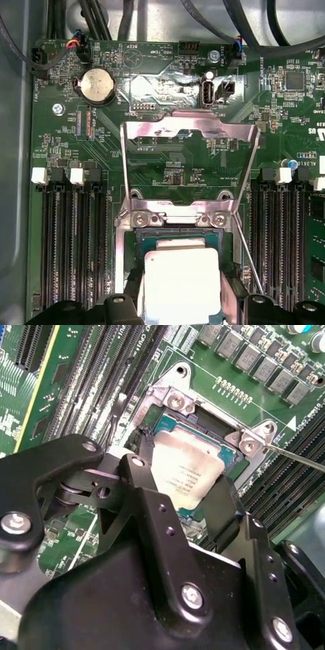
Say the depth of the cpu located at (181, 283).
A: 0.069 m
B: 0.143 m
C: 0.100 m
D: 0.205 m
-> B
how far the surface at (45, 117) from the cpu located at (181, 283)
A: 0.076 m
B: 0.125 m
C: 0.205 m
D: 0.336 m
-> B
What's the camera's distance to the surface at (266, 21)?
A: 0.183 m
B: 0.335 m
-> A
The surface at (111, 250) is how far from the camera?
A: 0.160 m
B: 0.062 m
C: 0.038 m
D: 0.099 m
-> A
How far do you reckon the surface at (44, 123) is from the surface at (107, 45)?
A: 0.062 m
B: 0.118 m
-> A
For my depth test, please say which of the surface at (189, 116) and the surface at (44, 123) is the farther object.
A: the surface at (44, 123)
B: the surface at (189, 116)
-> A
What's the length of the vector from the surface at (109, 103) to the surface at (189, 116)?
A: 0.035 m
B: 0.145 m
C: 0.071 m
-> C
